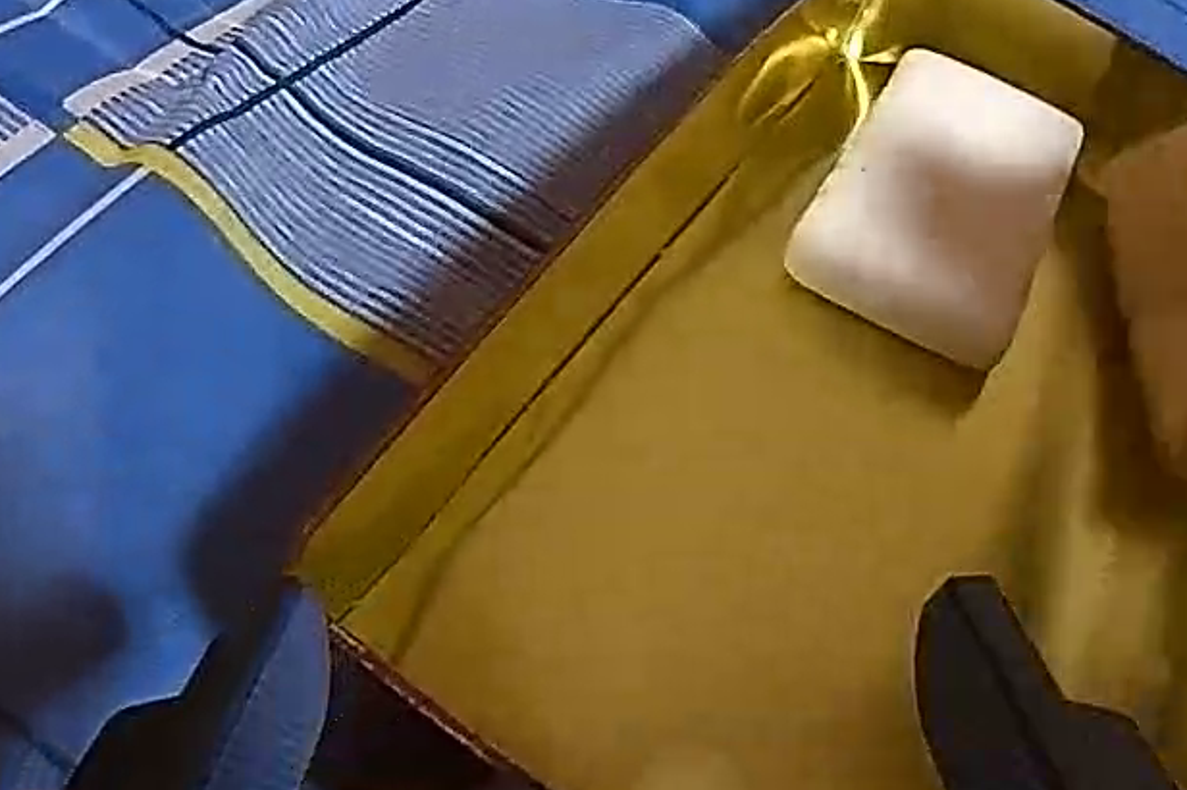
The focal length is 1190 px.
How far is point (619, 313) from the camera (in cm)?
25.6
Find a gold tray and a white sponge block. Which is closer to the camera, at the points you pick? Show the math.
Gold tray: at (650, 544), depth ≈ 22.0 cm
White sponge block: at (929, 222), depth ≈ 27.9 cm
Compare the depths: 22.0 < 27.9
Closer: gold tray
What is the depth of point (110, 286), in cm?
22.7
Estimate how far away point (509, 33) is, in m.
0.322
